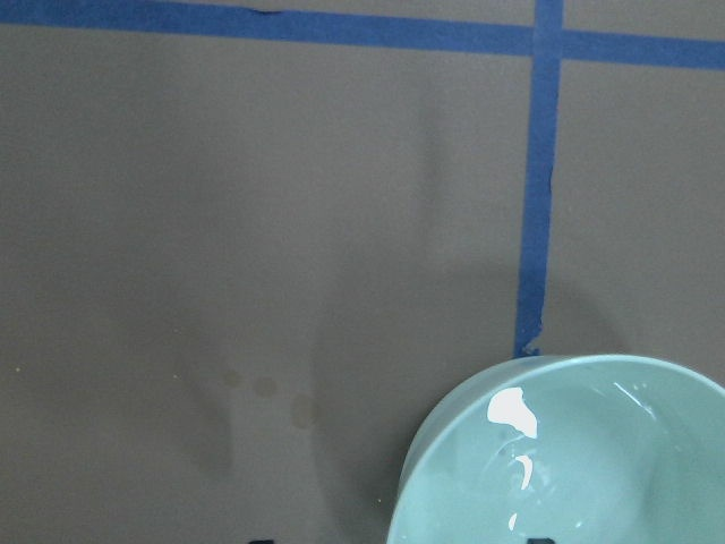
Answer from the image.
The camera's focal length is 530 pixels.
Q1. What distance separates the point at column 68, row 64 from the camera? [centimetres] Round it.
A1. About 17 centimetres from the camera.

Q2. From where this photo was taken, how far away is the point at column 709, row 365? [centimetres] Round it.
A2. The camera is 19 centimetres from the point at column 709, row 365.

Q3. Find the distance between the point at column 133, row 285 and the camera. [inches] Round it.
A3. Around 7 inches.

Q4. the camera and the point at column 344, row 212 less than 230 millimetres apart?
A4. yes

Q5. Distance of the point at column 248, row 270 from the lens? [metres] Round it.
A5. It's about 0.18 metres away.

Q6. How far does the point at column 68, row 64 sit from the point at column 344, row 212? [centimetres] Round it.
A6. Around 10 centimetres, point to point.

